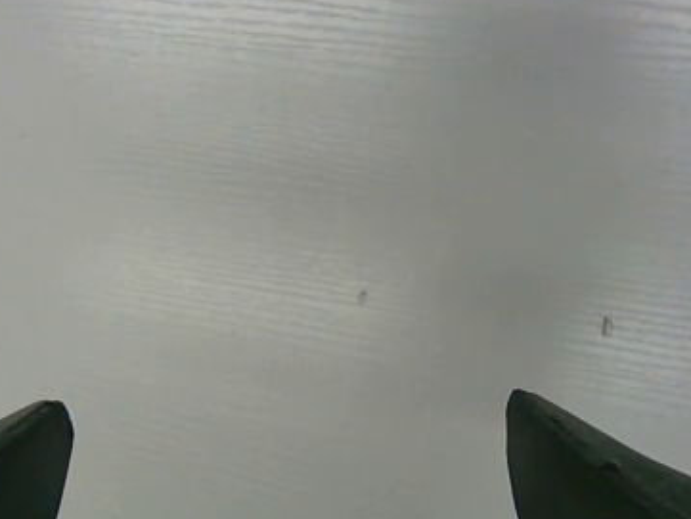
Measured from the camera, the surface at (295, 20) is 27.9 cm away.
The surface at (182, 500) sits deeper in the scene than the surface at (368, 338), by 5.1 cm.
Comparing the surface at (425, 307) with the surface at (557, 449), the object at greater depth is the surface at (425, 307).
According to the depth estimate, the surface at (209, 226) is 31.1 cm from the camera.
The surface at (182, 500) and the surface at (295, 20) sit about 22.3 cm from each other.
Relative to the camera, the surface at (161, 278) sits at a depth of 32.4 cm.
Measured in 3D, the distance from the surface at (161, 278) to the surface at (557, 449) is 23.6 cm.
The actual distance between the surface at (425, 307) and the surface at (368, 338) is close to 2.7 cm.
